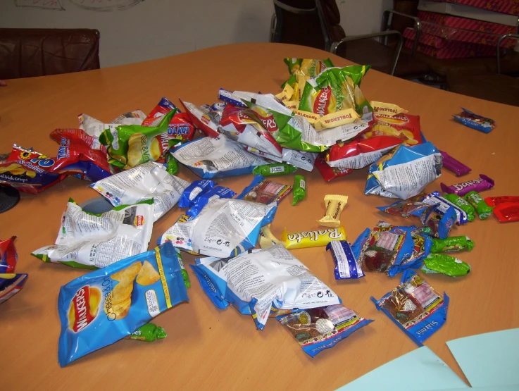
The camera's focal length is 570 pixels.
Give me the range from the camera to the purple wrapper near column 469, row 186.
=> 34 inches
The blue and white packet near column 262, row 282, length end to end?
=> 7 inches
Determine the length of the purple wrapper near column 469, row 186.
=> 3 inches
